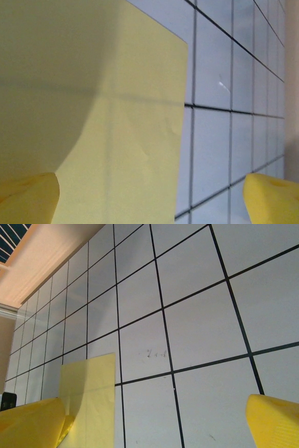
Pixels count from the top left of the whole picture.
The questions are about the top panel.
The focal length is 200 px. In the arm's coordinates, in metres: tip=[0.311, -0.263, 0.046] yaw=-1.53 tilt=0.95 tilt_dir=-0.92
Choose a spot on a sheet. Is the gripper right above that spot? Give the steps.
Sheet: pixel (97, 113)
Spot straight below the gripper: (99, 167)
Error right in the picture ≈ -0.002 m
Error up in the picture ≈ 0.032 m
Picture right, in the arm's axes = (cos(yaw), sin(yaw)) = (cos(-1.53), sin(-1.53)) = (0.041, -0.999)
Picture up, in the arm's axes = (-sin(yaw), cos(yaw)) = (0.999, 0.041)
Move = error right × picture right + error up × picture up = -0.002 × (0.041, -0.999) + 0.032 × (0.999, 0.041) = (0.032, 0.003) m
New position = tip + move = (0.311, -0.263) + (0.032, 0.003) = (0.343, -0.260) m
Distance to move = √(0.032² + 0.003²) = 0.032 m
Lined up (within 0.02 m)? 0.032 ≥ 0.02, so no
